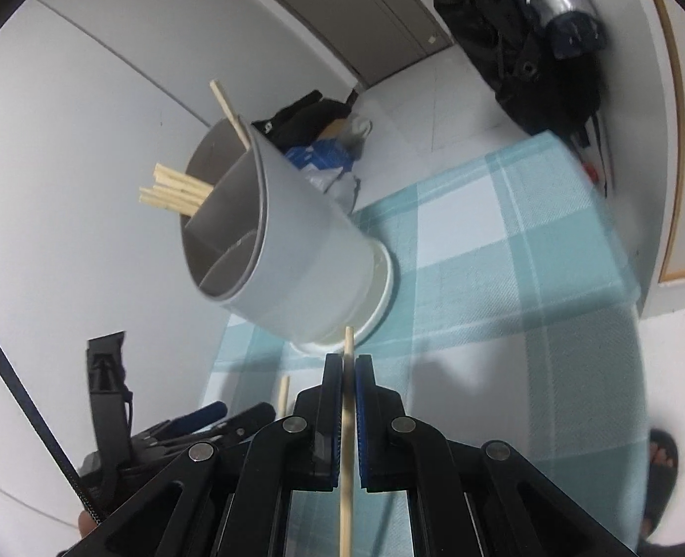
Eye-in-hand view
Operator: Tell me how far into the scene point (388, 110) sits, measured from the camera. Tell me briefly.
Robot: About 162.9 cm.
Operator: Please tell me the depth of point (118, 183) as seen from the camera. Tell me briefly.
Robot: Looks like 87.2 cm.
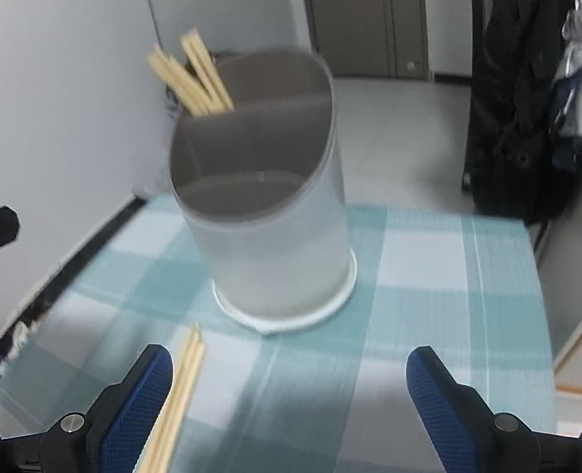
Operator: Tell me how far into the scene the grey holder at (265, 213) sits, measured from the camera. Tell me briefly.
Robot: About 17.9 cm.
Operator: Please tell me the depth of point (287, 466) as seen from the camera. Tell me briefly.
Robot: Looks like 16.7 cm.
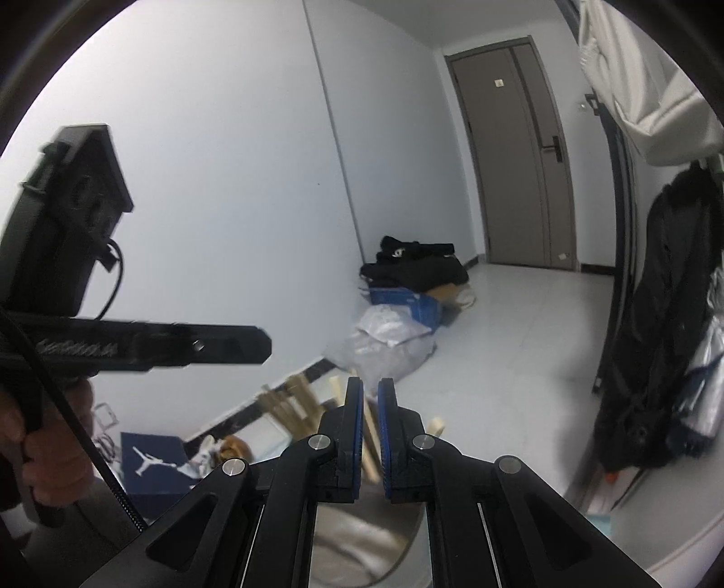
Operator: Tell me how far into the scene point (391, 268) sits, measured from the camera. Tell me briefly.
Robot: About 124.6 cm.
Operator: Please tell me the depth of point (407, 388) as seen from the camera. Tell me briefly.
Robot: Looks like 108.2 cm.
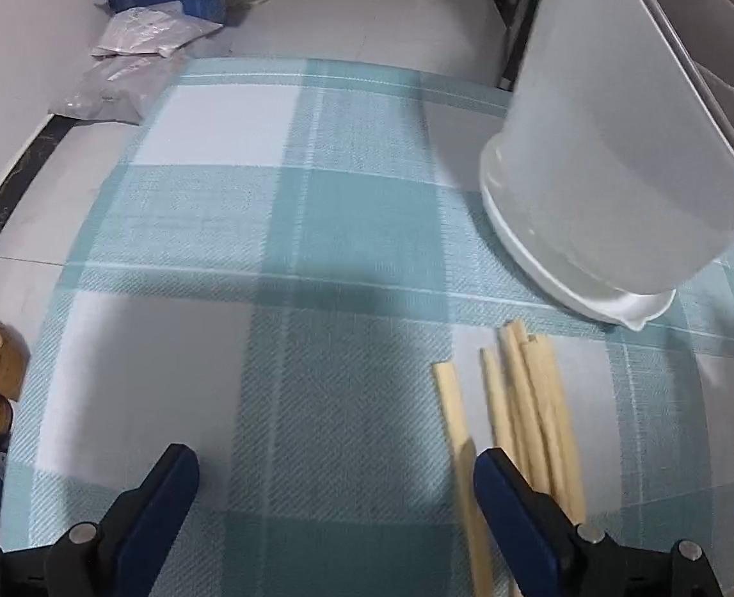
Operator: Tell me how far into the scene point (584, 299) sits, measured from the camera. Tell me briefly.
Robot: About 14.1 cm.
Operator: Please tell me the depth of the teal checked tablecloth at (270, 234) as seen from the camera. Tell me briefly.
Robot: Looks like 14.8 cm.
